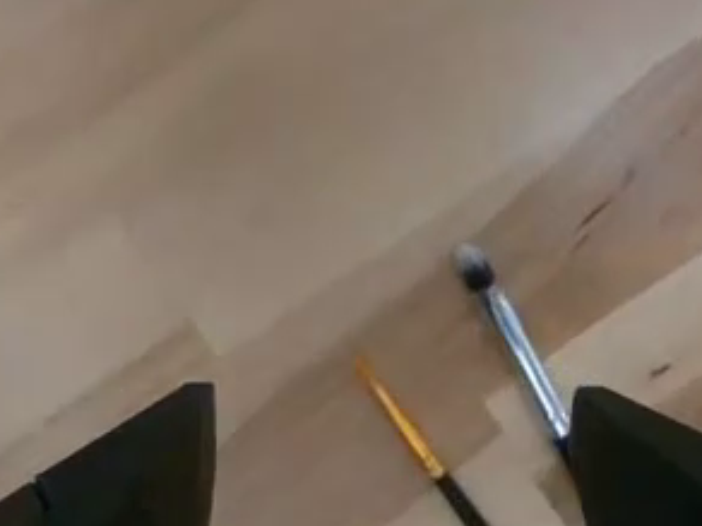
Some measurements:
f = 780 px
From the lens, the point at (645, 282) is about 0.19 metres away.
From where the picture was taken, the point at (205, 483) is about 0.10 metres away.
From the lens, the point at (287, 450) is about 0.19 metres away.
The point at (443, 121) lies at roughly 0.19 metres from the camera.
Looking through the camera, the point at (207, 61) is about 0.18 metres away.
